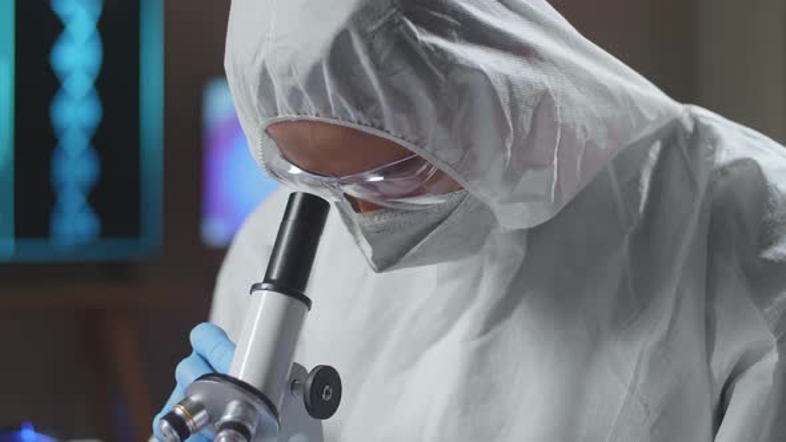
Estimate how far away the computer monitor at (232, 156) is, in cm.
284.7
